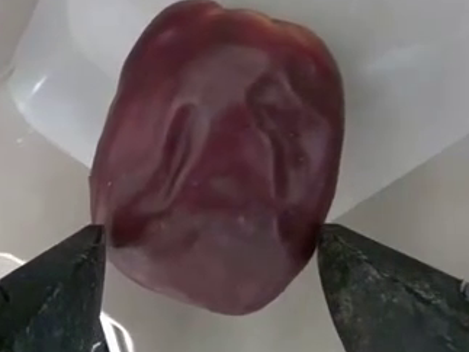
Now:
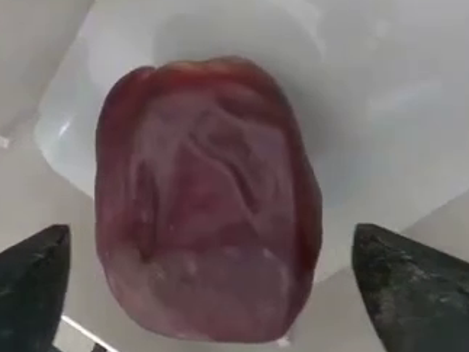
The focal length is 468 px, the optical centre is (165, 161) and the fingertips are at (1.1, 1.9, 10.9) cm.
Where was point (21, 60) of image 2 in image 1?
out of view
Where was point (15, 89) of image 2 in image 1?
out of view
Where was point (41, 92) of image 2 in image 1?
[16, 41]
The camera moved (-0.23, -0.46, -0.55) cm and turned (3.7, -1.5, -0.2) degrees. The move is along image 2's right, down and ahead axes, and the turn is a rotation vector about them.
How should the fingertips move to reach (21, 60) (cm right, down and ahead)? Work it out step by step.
Same point in image 1: out of view, so can't triangulate
Estimated depth ≈ 12.3 cm
Right of the camera = (x - centre x) * depth / focal length = (21 - 165) * 12.3 / 468 = -3.8 cm
Down from the camera = (y - centre y) * depth / focal length = (60 - 161) * 12.3 / 468 = -2.7 cm
From the fingertips = (right, down, depth) - fingertips = (-3.8, -2.7, 12.3) - (1.1, 1.9, 10.9) = (-4.9, -4.6, 1.4) cm
Would the fingertips close on that exact spot? no
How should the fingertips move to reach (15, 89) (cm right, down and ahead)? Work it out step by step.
Same point in image 1: out of view, so can't triangulate
Estimated depth ≈ 13.3 cm
Right of the camera = (x - centre x) * depth / focal length = (15 - 165) * 13.3 / 468 = -4.3 cm
Down from the camera = (y - centre y) * depth / focal length = (89 - 161) * 13.3 / 468 = -2.0 cm
From the fingertips = (right, down, depth) - fingertips = (-4.3, -2.0, 13.3) - (1.1, 1.9, 10.9) = (-5.4, -3.9, 2.4) cm
Would the fingertips close on that exact spot? no
